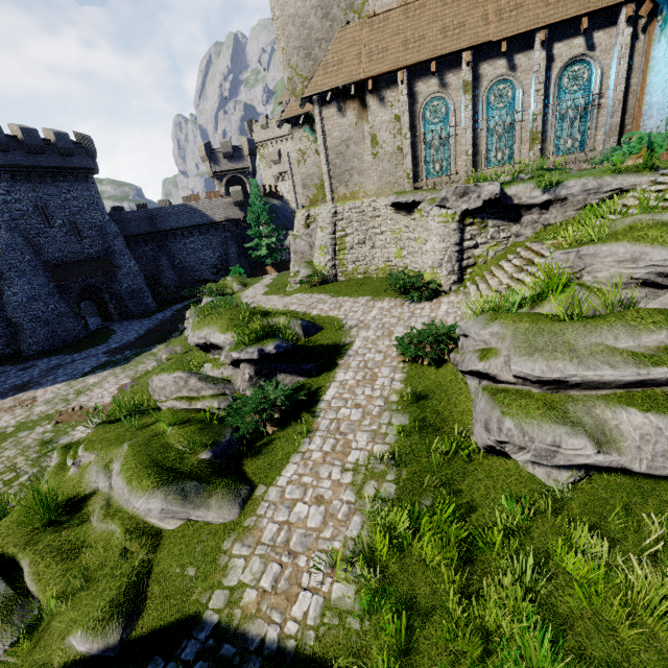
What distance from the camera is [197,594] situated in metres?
5.11

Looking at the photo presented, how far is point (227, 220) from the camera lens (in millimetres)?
40812

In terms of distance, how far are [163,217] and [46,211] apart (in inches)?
477

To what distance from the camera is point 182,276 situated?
4238 cm

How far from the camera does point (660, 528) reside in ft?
16.2

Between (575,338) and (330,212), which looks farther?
(330,212)

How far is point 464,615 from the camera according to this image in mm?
4277

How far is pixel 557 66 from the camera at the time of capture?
15.0 m

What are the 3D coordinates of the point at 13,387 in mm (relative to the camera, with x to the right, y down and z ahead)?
(-19894, 3332, 20703)

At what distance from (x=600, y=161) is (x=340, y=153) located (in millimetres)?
12534

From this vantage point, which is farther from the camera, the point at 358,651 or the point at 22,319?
the point at 22,319

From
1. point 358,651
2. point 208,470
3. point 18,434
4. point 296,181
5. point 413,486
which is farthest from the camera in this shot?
point 296,181

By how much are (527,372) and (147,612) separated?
708 centimetres

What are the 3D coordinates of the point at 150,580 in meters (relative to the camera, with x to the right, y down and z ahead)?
(-2.98, 4.01, 5.43)

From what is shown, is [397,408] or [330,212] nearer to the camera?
[397,408]

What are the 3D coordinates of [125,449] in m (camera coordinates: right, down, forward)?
(-4.67, 2.59, 7.49)

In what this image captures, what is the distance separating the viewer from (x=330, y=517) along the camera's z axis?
19.3 feet

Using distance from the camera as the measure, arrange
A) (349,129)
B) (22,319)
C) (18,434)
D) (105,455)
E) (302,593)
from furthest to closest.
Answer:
(22,319), (349,129), (18,434), (105,455), (302,593)

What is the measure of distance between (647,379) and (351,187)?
17892 millimetres

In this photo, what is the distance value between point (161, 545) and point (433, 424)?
5.93 meters

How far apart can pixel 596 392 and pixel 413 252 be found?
1316 cm

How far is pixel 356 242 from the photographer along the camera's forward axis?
66.1ft

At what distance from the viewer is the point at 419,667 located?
398cm
